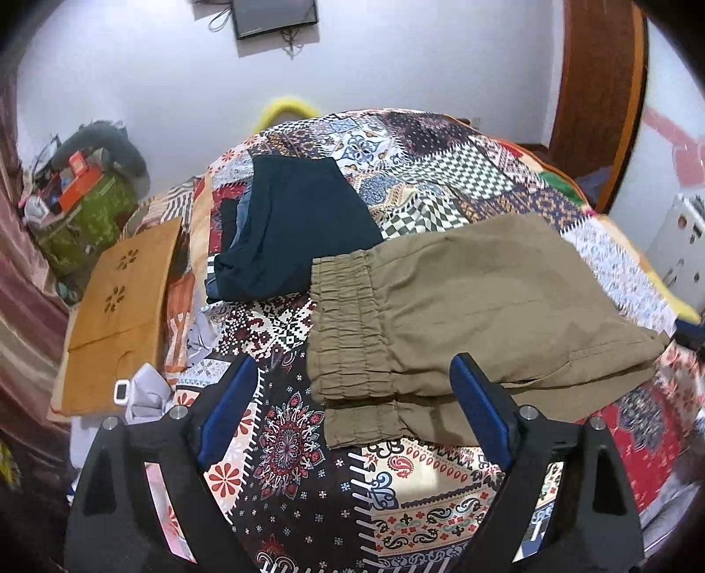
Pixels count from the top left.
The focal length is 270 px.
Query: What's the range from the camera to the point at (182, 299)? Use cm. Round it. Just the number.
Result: 47
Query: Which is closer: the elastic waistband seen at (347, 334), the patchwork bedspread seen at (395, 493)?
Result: patchwork bedspread
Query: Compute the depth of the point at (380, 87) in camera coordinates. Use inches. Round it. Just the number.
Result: 49
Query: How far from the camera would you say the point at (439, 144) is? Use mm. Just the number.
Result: 607
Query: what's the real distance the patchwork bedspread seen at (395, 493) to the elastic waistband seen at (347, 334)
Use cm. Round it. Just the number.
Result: 11
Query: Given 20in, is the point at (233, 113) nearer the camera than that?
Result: no
